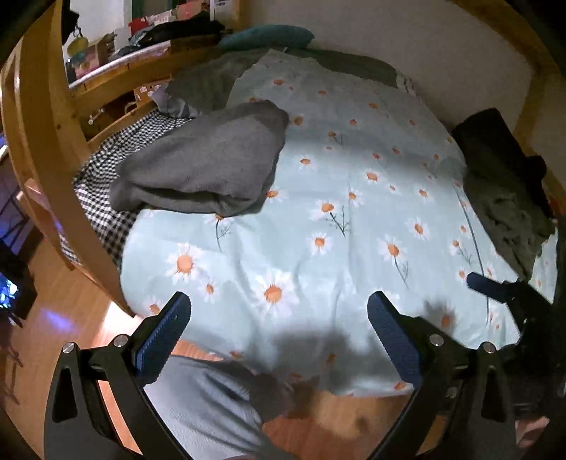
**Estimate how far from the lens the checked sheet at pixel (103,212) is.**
271 mm

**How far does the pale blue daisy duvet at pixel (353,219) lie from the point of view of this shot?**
284 mm

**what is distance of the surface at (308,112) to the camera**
455 mm

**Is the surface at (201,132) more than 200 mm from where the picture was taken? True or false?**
true

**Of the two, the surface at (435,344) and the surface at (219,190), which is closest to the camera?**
the surface at (435,344)

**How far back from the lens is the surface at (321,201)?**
302 mm

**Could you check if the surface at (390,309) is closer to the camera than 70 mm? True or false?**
false

